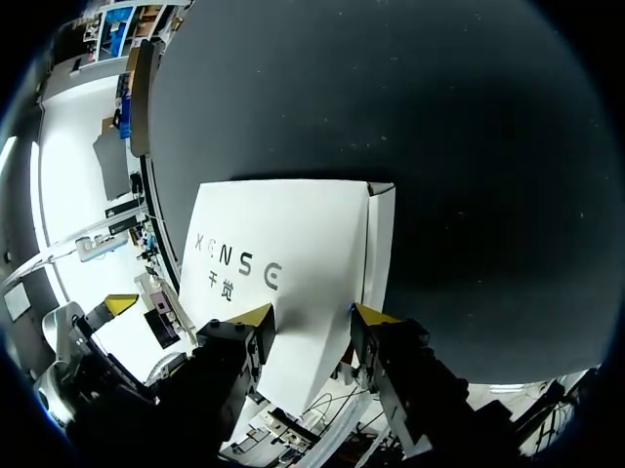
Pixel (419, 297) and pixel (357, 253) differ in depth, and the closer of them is pixel (357, 253).
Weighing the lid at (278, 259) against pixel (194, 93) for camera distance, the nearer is the lid at (278, 259).
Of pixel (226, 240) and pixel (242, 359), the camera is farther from pixel (226, 240).
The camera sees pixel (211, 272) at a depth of 0.17 m.
